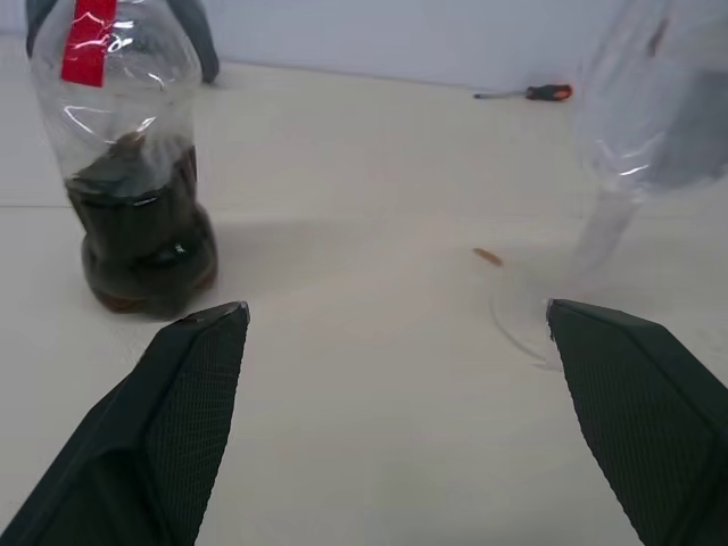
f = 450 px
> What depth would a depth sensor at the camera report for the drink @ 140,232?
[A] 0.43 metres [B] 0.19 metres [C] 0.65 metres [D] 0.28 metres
B
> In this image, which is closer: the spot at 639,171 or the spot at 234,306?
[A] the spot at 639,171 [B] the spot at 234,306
B
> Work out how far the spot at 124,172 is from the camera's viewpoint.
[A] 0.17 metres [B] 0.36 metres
A
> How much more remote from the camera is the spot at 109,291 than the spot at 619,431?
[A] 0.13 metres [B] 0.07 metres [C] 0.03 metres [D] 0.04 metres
A
